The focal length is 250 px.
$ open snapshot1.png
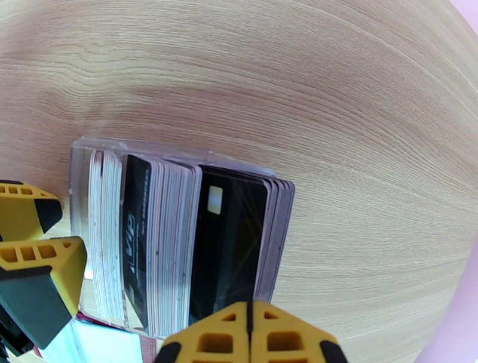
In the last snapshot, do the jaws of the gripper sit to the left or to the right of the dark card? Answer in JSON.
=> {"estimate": "right"}
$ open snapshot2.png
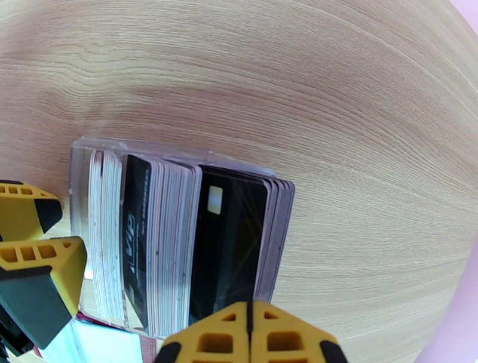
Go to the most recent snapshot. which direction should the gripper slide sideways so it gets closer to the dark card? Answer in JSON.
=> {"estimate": "left"}
